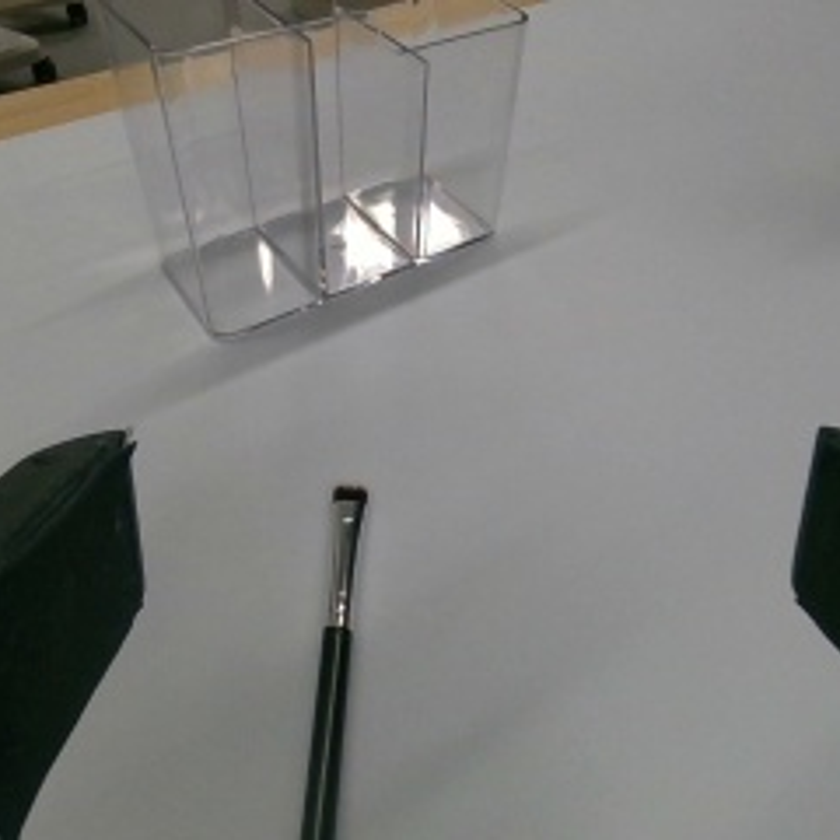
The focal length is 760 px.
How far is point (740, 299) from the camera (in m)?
0.291
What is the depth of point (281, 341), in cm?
27.1
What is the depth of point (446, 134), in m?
0.264
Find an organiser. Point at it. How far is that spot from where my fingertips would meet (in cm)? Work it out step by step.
Where the fingertips would meet: pixel (454, 470), depth ≈ 11.4 cm
Organiser: pixel (320, 113), depth ≈ 23.0 cm
Ahead = object depth − fingertip depth = 23.0 − 11.4 = 11.6 cm
Right of the fingertips ≈ -3.1 cm
Down from the fingertips ≈ -10.1 cm
Straight-line distance = √(ahead² + right² + down²) = √(11.6² + (-3.1)² + (-10.1)²) = 15.7 cm
